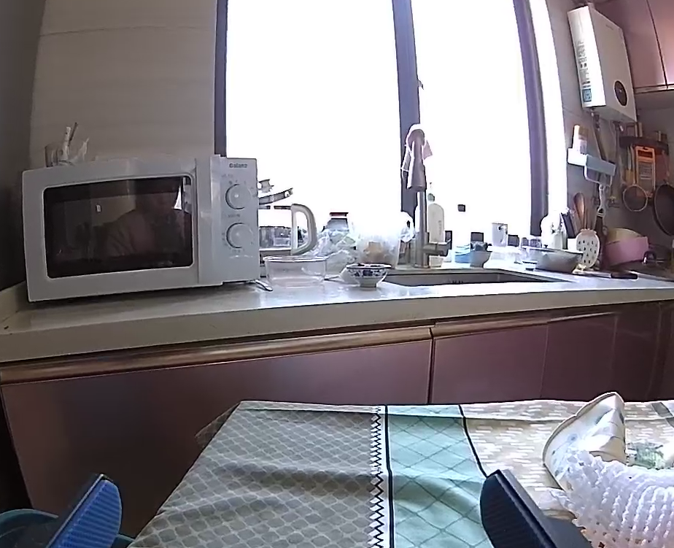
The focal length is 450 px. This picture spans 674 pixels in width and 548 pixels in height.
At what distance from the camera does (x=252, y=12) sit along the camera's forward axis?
4.325 ft

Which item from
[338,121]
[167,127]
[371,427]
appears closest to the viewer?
[371,427]

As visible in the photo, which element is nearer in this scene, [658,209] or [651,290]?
[651,290]

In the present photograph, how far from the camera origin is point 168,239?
799 mm

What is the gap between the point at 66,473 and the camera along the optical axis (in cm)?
56.5

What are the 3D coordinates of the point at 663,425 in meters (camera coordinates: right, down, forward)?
(0.397, 0.157, 0.410)

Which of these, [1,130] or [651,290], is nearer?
[1,130]

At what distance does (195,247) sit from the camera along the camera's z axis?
808 millimetres

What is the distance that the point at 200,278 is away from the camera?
81.6 centimetres

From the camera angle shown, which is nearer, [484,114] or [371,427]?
[371,427]

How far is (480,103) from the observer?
1.740m

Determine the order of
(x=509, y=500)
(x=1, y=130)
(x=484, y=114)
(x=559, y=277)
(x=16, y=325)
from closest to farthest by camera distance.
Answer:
(x=509, y=500) → (x=16, y=325) → (x=1, y=130) → (x=559, y=277) → (x=484, y=114)

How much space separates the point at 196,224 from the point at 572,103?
1.814 m

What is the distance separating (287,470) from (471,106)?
173.4 centimetres

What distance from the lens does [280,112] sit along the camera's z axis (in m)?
1.384

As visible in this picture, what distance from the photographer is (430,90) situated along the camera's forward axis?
1627mm

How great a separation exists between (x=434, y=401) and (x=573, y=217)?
4.418 feet

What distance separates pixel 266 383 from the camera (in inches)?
27.13

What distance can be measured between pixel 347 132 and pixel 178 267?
889 millimetres

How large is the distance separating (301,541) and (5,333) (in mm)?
535

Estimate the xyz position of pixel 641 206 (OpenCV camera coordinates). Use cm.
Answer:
(153.1, -40.4, 187.5)

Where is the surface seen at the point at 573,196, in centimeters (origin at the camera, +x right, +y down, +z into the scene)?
(104.9, -37.9, 178.9)

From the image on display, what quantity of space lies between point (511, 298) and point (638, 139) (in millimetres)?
1742
